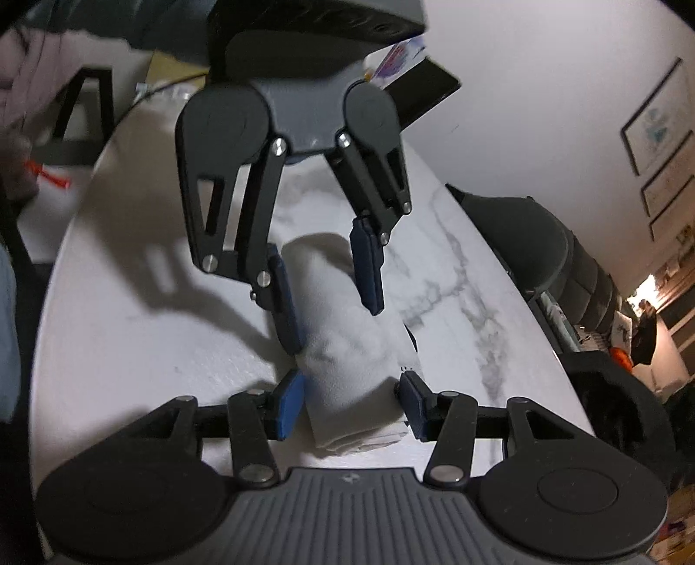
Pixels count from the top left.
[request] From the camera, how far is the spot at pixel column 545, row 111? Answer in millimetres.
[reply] about 913 mm
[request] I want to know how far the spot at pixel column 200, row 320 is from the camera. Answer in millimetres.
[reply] about 176 mm
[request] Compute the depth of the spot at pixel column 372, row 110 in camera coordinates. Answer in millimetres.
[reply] about 163 mm
